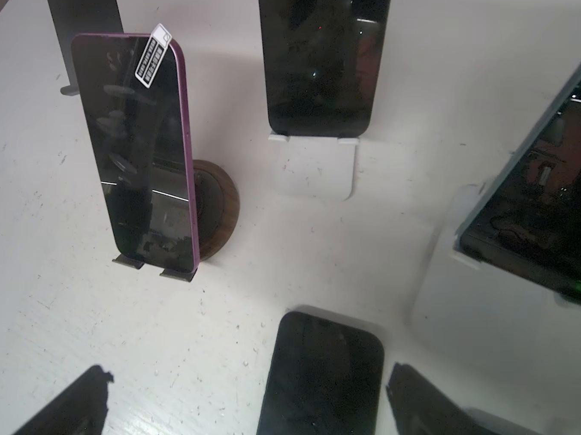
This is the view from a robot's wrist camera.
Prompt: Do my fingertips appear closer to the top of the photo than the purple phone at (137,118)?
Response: No.

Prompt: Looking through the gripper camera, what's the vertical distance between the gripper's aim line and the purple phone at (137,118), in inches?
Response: Approximately 2.4 in up.

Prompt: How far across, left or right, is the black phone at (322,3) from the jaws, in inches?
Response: Estimate: 1.5 in to the right.

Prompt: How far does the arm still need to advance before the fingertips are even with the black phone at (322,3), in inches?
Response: About 5.1 in, forward only.

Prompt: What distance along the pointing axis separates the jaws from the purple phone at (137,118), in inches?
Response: Looks like 4.5 in.

